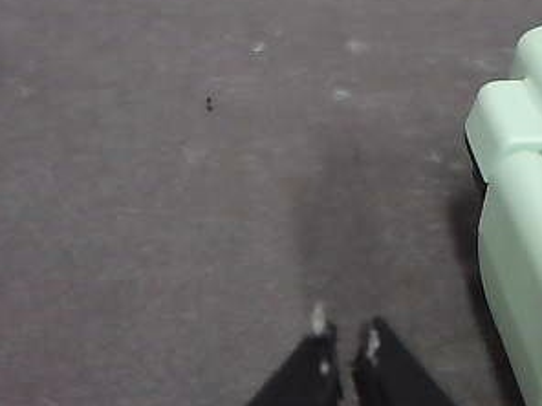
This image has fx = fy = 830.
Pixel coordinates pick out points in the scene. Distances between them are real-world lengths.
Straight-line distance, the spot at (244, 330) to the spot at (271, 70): 226mm.
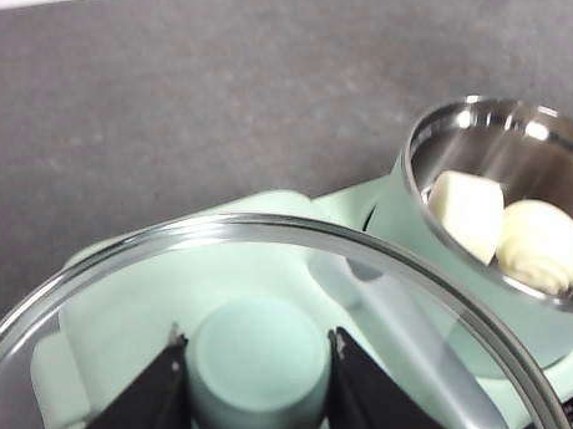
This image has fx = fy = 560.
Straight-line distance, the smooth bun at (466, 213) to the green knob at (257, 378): 261mm.
